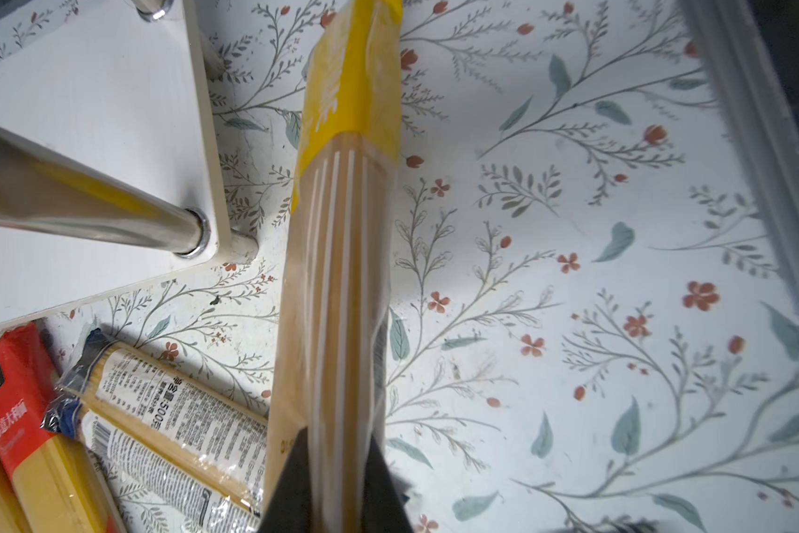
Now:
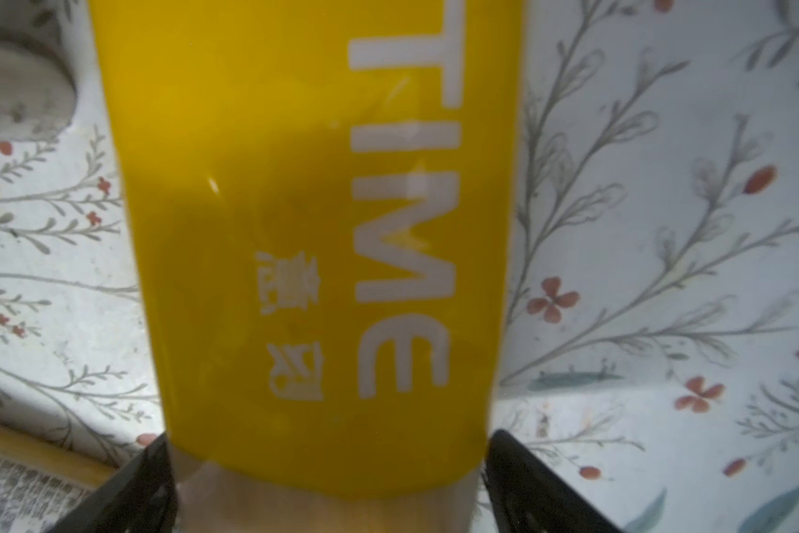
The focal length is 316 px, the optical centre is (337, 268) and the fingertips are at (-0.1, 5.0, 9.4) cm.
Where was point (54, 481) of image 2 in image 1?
[228, 406]
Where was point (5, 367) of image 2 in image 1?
[214, 357]
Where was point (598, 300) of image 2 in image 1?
[459, 300]
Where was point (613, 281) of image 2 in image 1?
[462, 290]
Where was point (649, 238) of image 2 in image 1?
[470, 270]
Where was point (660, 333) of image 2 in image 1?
[494, 313]
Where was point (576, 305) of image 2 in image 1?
[449, 303]
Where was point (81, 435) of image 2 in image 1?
[237, 393]
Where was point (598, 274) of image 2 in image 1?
[454, 288]
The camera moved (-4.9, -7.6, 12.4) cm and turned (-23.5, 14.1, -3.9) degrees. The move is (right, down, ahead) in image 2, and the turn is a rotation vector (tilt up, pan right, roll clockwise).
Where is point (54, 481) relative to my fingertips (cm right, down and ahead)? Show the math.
Match in image 1: (228, 406)
Lens distortion: small
Corrected for the turn = (228, 406) rotated by (23.5, -14.1, 3.9) degrees = (139, 265)
Shift in y = 265 − 481 = -216 px
Pixels from centre = 265 − 268 = -3 px
Depth = (focal length × move down − pixels from centre × move ahead) / shift = (316 × (-7.6) − (-3) × 12.4) / (-216) = (-2401.6 − (-37.2)) / (-216) = -2364.4 / (-216) = 10.9 cm
Right of the camera ≈ -9.8 cm
Down from the camera ≈ 6.9 cm
Offset = (right, down, depth) − fingertips = (-9.8, 6.9, 10.9) − (-0.1, 5.0, 9.4) = (-9.7, 1.9, 1.5) cm
Between the fingers? no
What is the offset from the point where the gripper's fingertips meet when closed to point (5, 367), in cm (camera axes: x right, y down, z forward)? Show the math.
Match in image 1: (214, 357)
Lens distortion: small
Corrected for the turn = (214, 357) rotated by (23.5, -14.1, 3.9) degrees = (115, 215)
Shift in y = 215 − 367 = -152 px
Pixels from centre = 215 − 268 = -53 px
Depth = (focal length × move down − pixels from centre × move ahead) / shift = (316 × (-7.6) − (-53) × 12.4) / (-152) = (-2401.6 − (-657.2)) / (-152) = -1744.4 / (-152) = 11.5 cm
Right of the camera ≈ -12.1 cm
Down from the camera ≈ 3.4 cm
Offset = (right, down, depth) − fingertips = (-12.1, 3.4, 11.5) − (-0.1, 5.0, 9.4) = (-12.0, -1.6, 2.1) cm
Between the fingers? no
